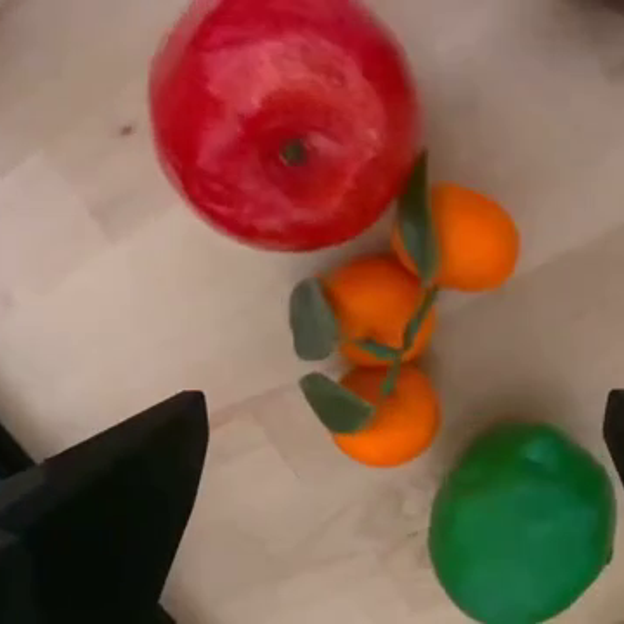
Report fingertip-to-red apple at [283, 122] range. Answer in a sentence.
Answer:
Distance from the claw tips to the red apple at [283, 122] is estimated at 8 cm.
